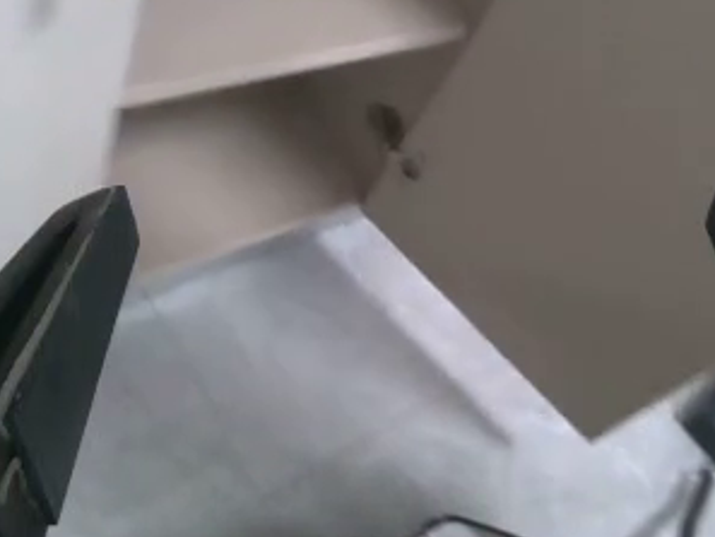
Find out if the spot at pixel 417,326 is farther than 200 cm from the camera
no

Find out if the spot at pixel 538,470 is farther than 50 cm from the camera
yes

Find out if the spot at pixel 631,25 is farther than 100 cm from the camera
no

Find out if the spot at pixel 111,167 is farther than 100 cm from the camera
no

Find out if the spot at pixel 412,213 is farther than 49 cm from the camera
yes

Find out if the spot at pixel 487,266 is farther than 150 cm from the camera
no

